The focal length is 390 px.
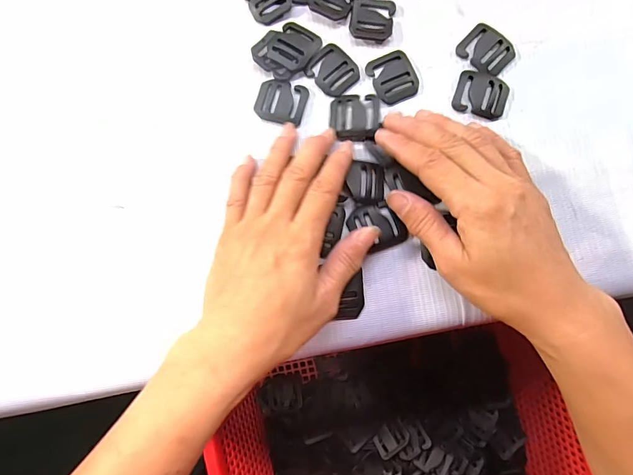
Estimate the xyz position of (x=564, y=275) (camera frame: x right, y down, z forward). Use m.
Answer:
(0.130, 0.020, 0.209)

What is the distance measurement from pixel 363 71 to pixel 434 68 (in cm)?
5.0

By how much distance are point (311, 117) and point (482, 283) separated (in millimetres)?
157

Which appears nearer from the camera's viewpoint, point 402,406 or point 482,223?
point 482,223

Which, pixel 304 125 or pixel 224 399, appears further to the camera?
pixel 304 125

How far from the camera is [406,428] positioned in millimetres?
384

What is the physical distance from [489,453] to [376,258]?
263 millimetres

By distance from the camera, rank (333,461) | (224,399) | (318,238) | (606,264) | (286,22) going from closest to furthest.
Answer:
(224,399), (318,238), (606,264), (286,22), (333,461)

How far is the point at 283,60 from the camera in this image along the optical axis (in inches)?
10.90

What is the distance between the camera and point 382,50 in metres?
0.28

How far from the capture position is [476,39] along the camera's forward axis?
10.93 inches

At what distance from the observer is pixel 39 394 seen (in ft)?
1.36

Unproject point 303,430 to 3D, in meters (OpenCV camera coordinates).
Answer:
(-0.013, 0.190, 0.386)

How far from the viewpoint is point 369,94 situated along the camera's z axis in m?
0.27

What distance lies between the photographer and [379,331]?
25.3cm

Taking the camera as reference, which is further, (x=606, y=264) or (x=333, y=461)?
(x=333, y=461)

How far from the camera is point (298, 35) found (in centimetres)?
28.1

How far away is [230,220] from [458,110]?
174 mm

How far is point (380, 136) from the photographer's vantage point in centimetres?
25.2

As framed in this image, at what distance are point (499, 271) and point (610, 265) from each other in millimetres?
103

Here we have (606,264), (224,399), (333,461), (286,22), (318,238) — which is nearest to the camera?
(224,399)

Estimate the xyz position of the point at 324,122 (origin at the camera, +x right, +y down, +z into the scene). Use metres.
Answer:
(0.005, -0.081, 0.274)

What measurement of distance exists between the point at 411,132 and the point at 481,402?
11.41 inches
